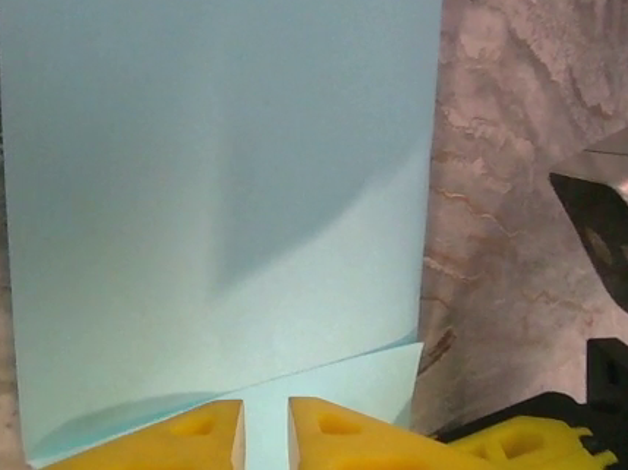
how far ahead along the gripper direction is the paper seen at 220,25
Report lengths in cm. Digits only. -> 4.2
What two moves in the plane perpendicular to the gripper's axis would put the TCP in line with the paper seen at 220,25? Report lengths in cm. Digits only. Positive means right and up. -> -0.8, 5.7
